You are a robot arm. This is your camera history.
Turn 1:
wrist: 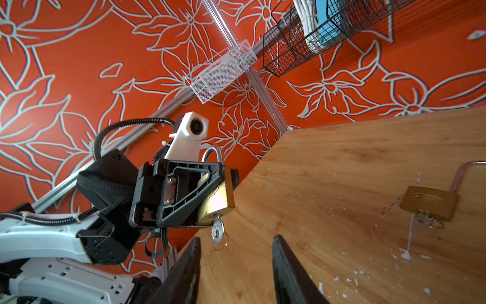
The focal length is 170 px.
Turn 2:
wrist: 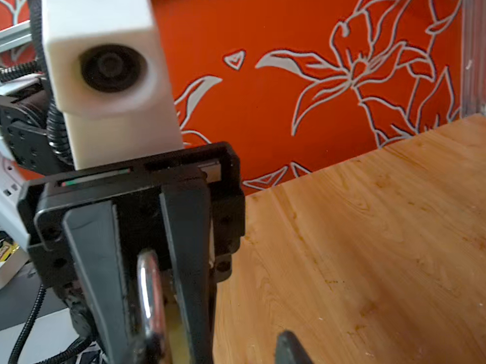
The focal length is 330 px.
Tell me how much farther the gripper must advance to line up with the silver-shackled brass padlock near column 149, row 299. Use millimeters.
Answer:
11 millimeters.
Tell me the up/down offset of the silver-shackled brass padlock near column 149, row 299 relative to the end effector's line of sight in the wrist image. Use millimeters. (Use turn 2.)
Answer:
Up 6 millimeters.
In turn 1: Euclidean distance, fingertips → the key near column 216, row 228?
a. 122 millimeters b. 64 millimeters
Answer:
b
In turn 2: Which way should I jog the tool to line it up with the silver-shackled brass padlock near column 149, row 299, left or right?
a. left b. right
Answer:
a
